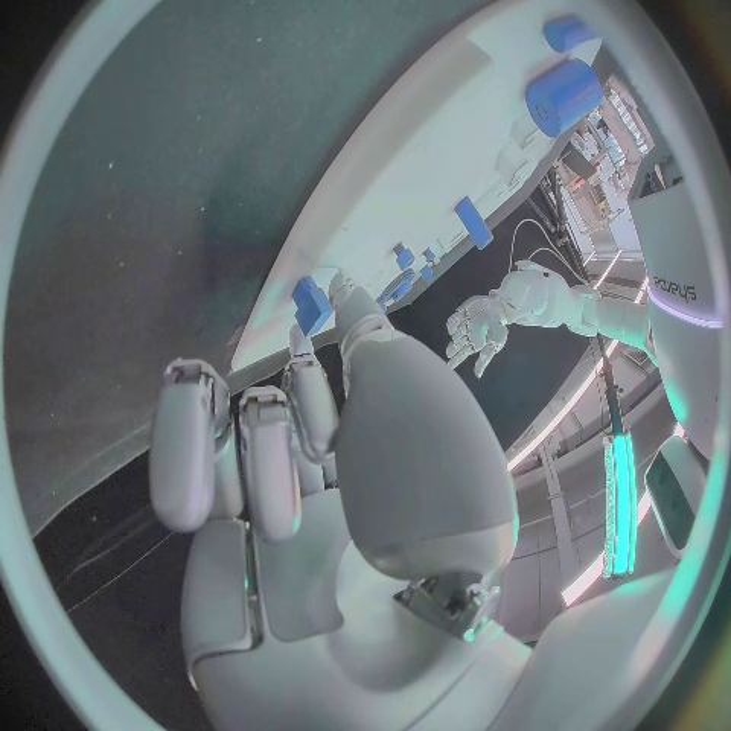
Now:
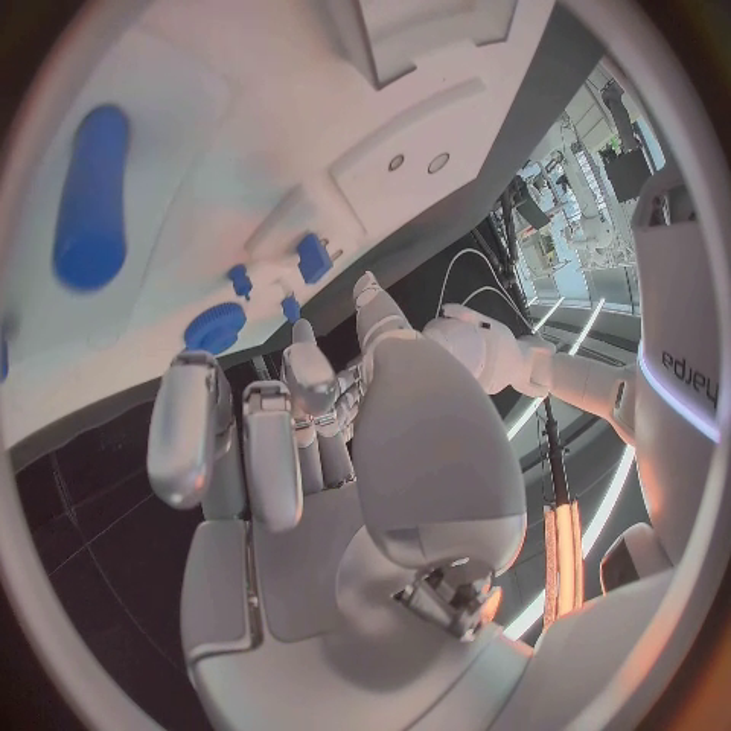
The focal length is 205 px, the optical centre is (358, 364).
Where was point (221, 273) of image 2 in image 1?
[422, 250]
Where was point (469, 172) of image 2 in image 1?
[527, 178]
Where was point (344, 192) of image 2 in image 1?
[477, 211]
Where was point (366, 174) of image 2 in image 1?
[487, 202]
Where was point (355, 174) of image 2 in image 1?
[484, 203]
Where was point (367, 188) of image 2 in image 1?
[485, 206]
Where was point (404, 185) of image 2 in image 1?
[497, 199]
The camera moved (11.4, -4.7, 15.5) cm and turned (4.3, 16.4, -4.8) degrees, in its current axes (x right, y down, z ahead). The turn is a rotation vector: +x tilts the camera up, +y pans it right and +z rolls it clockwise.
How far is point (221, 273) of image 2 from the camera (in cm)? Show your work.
Match in image 1: (422, 250)
Lens distortion: too large to triangulate
Depth by eye: about 11.9 cm
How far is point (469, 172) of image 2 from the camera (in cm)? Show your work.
Match in image 1: (527, 178)
Lens distortion: too large to triangulate
Depth by eye: about 17.7 cm
